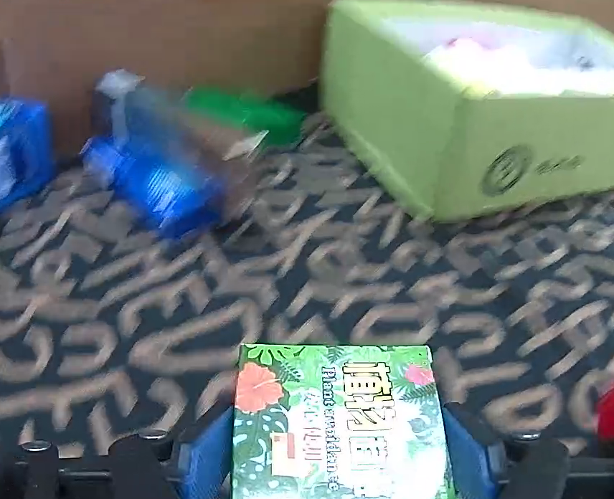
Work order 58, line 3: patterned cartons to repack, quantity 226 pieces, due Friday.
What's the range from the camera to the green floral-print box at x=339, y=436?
In this image, the depth of the green floral-print box at x=339, y=436 is roughly 5.0in.
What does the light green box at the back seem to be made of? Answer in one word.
Cardboard
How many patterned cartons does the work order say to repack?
226 pieces
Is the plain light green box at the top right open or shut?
It is open at the top, with pale items visible inside.
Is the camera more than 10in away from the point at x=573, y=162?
Yep
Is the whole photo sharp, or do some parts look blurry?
Some parts look blurry, especially the items in the background.
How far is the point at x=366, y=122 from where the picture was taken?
The photo places the point at x=366, y=122 at a depth of 14.0in.
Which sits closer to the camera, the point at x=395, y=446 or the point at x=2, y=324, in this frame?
Between the point at x=2, y=324 and the point at x=395, y=446, the nearer to the camera turns out to be the point at x=395, y=446.
